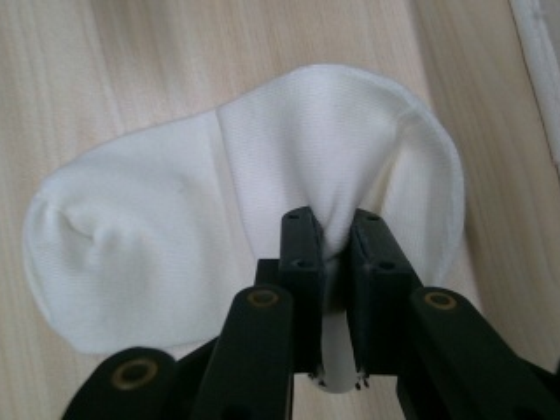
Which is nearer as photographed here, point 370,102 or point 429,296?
point 429,296

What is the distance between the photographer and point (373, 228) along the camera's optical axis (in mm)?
93

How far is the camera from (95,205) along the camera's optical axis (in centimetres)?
15.0

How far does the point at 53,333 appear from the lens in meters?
0.150

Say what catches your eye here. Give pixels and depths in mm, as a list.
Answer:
- sock (210, 217): 146 mm

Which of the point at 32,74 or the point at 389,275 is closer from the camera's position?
the point at 389,275

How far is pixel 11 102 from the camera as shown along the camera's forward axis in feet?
0.508

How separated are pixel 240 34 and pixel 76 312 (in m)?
0.126

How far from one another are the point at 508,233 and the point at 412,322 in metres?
0.095

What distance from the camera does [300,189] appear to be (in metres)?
0.113

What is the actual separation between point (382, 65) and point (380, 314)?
4.13 inches

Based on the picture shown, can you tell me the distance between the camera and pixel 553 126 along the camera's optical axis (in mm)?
135

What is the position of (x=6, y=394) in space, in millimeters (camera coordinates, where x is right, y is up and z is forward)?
(-106, -72, 150)

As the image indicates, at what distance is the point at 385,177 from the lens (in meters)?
0.114

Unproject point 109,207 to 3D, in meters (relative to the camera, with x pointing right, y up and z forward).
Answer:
(-0.066, 0.001, 0.150)

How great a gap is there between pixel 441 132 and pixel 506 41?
63 millimetres

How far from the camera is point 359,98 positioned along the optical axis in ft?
0.364

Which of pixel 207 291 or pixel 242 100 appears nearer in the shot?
pixel 242 100
